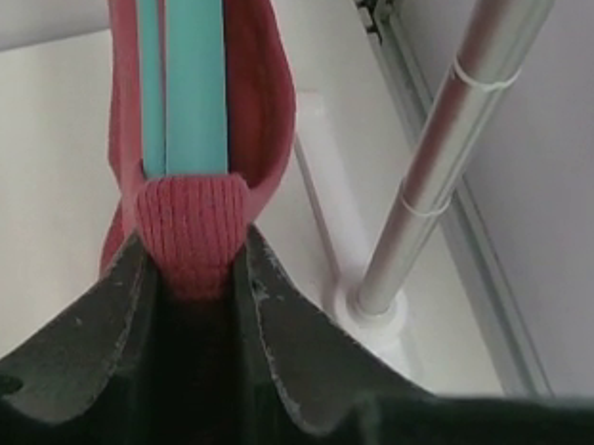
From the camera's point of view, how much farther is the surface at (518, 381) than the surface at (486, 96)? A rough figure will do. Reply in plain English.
That's about 356 millimetres.
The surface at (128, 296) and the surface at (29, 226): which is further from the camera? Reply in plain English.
The farther one is the surface at (29, 226).
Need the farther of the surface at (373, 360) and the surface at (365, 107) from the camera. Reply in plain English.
Farther: the surface at (365, 107)
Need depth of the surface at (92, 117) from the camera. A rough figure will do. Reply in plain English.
The camera is 624 millimetres from the surface at (92, 117).
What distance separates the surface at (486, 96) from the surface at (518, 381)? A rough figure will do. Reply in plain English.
Roughly 403 millimetres.
